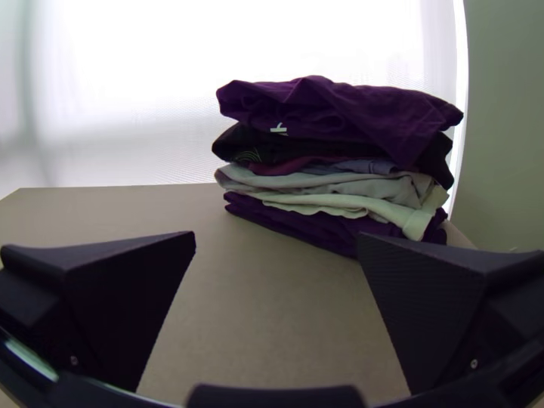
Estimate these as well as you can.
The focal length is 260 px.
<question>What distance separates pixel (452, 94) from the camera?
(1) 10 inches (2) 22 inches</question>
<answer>2</answer>
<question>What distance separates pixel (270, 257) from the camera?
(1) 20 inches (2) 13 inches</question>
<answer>2</answer>
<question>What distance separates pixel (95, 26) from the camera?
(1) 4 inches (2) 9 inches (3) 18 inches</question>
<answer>3</answer>
